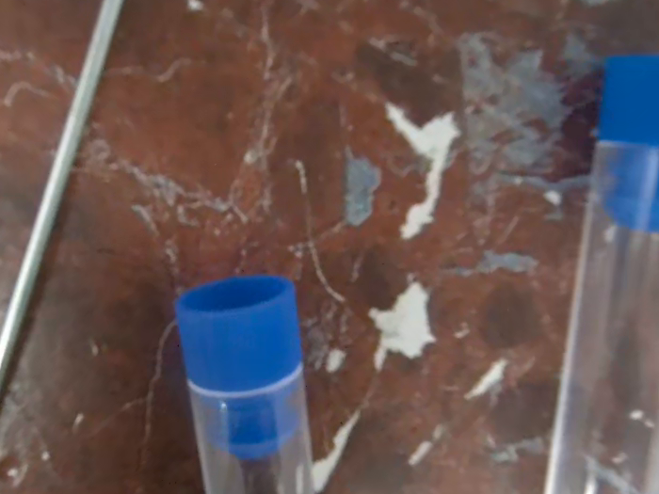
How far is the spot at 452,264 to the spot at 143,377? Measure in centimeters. 4.7
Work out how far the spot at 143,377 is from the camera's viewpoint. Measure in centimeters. 8.7
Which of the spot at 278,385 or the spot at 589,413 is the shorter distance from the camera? spot at 278,385
